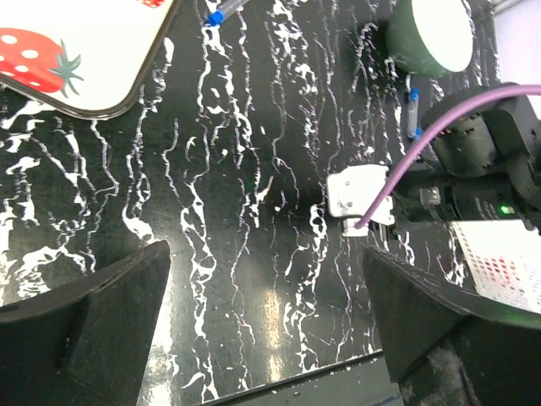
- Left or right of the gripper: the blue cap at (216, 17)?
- Left.
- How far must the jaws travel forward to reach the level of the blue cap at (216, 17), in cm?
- 32.2 centimetres.
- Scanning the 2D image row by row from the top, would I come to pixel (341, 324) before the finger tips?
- No.
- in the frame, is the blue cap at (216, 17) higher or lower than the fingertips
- Higher.
